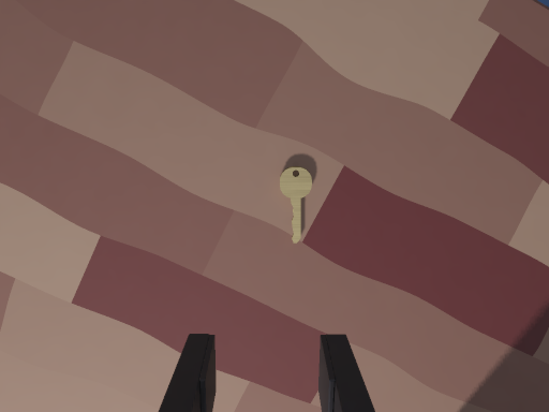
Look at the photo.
Query: Where along the depth axis is the key at (295, 193), counting from the camera?
Result: 27.9 cm
Query: Where along the depth axis is the spot at (327, 192), counting from the camera?
Result: 28.3 cm
Query: Where along the depth axis is the spot at (364, 156), counting from the camera?
Result: 27.7 cm
